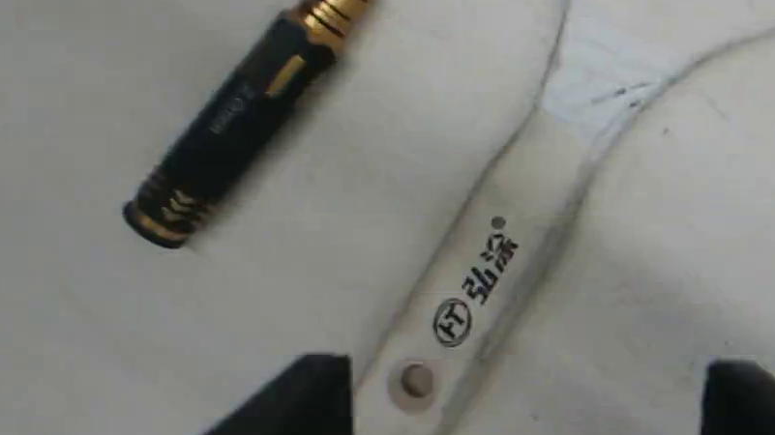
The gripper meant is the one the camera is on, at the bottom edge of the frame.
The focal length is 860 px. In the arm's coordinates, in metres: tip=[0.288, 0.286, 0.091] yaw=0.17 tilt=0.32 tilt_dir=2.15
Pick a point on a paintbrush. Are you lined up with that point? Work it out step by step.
Paintbrush: pixel (479, 283)
Going straight down, the gripper lands at: (572, 302)
Error right in the image ≈ -0.024 m
Error up in the image ≈ 0.005 m
Image right, in the arm's axes = (cos(yaw), sin(yaw)) = (cos(0.17), sin(0.17)) = (0.986, 0.169)
Image up, in the arm's axes = (-sin(yaw), cos(yaw)) = (-0.169, 0.986)
Move = error right · image right + error up · image up = -0.024 · (0.986, 0.169) + 0.005 · (-0.169, 0.986) = (-0.025, 0.001) m
New position = tip + move = (0.288, 0.286) + (-0.025, 0.001) = (0.263, 0.287) m
Length of the move = √((-0.025)² + 0.001²) = 0.025 m
Lined up (within 0.02 m)? 0.025 ≥ 0.02, so no
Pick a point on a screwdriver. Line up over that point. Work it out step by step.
Screwdriver: pixel (227, 119)
Going straight down, the gripper lands at: (572, 302)
Error right in the image ≈ -0.091 m
Error up in the image ≈ 0.046 m
Image right, in the arm's axes = (cos(yaw), sin(yaw)) = (cos(0.17), sin(0.17)) = (0.986, 0.169)
Image up, in the arm's axes = (-sin(yaw), cos(yaw)) = (-0.169, 0.986)
Move = error right · image right + error up · image up = -0.091 · (0.986, 0.169) + 0.046 · (-0.169, 0.986) = (-0.098, 0.030) m
New position = tip + move = (0.288, 0.286) + (-0.098, 0.030) = (0.190, 0.316) m
Length of the move = √((-0.098)² + 0.030²) = 0.102 m
Already lined up (within 0.02 m)? 0.102 ≥ 0.02, so no
